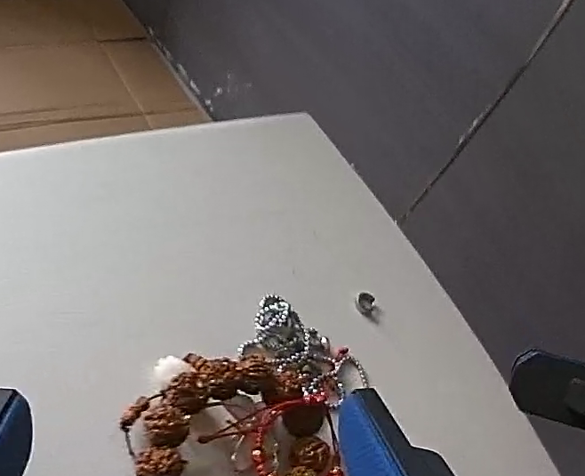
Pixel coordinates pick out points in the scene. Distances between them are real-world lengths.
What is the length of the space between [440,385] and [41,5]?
1231mm

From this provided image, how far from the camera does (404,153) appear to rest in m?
0.77

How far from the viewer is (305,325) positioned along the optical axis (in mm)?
294

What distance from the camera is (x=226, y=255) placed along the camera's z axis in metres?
0.30

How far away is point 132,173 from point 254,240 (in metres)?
0.08

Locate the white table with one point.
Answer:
(44,257)

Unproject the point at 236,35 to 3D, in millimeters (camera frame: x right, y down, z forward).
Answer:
(-93, -379, 974)

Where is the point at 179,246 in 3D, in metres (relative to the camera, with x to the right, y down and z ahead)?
(-0.060, 0.004, 0.288)

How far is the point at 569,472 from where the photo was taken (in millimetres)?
636

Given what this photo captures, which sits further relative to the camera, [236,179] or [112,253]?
[236,179]

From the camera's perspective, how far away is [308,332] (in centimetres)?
28.3

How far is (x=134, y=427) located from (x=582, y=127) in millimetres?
575

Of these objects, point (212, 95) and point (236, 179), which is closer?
point (236, 179)

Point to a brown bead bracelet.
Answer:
(222, 452)

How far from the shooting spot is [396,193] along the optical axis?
0.79 metres

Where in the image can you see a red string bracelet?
[298,461]

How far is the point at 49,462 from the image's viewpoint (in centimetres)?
19.0

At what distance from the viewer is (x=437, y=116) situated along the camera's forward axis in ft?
2.34

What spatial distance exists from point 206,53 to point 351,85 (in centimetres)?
38.3

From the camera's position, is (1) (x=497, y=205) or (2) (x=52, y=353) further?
(1) (x=497, y=205)

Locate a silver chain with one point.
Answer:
(284,333)

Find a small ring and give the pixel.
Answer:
(369, 302)
